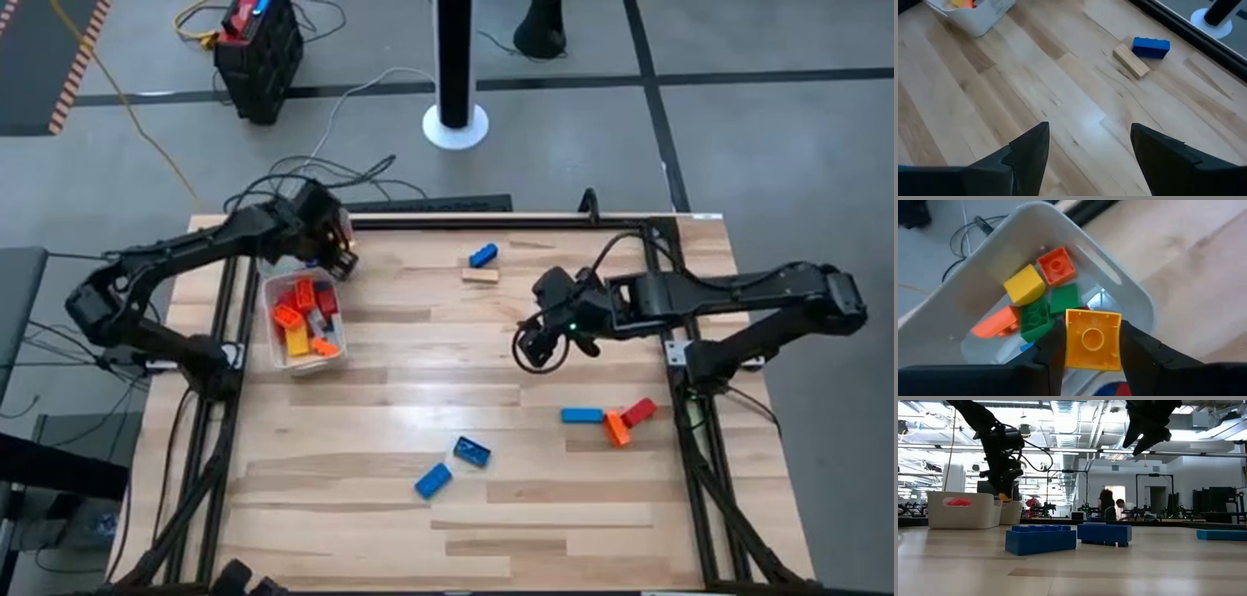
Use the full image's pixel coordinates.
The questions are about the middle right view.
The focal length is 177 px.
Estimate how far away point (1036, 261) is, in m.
0.198
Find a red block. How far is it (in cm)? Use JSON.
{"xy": [1057, 266], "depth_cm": 19.0}
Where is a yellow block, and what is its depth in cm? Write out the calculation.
Pixel: (1024, 283)
Opposite edges: (1009, 297), (1040, 277)
Size in pixels = √((1040 - 1009)² + (297 - 277)²) = 37 px
Actual size ≈ 3.9 cm
Distance = focal length × actual size / size in pixels = 177 × 3.9 / 37 = 18.7 cm
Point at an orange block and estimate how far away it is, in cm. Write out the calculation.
Pixel: (997, 321)
Opposite edges: (980, 337), (1019, 313)
Size in pixels = √((1019 - 980)² + (337 - 313)²) = 46 px
Actual size ≈ 4.8 cm
Distance = focal length × actual size / size in pixels = 177 × 4.8 / 46 = 18.5 cm
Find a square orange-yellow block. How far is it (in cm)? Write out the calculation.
Pixel: (1092, 340)
Opposite edges: (1093, 369), (1093, 310)
Size in pixels = 369 - 310 = 59 px
Actual size ≈ 3.2 cm
Distance = focal length × actual size / size in pixels = 177 × 3.2 / 59 = 9.6 cm
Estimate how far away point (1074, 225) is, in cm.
13.3
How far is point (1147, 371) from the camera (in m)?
0.067
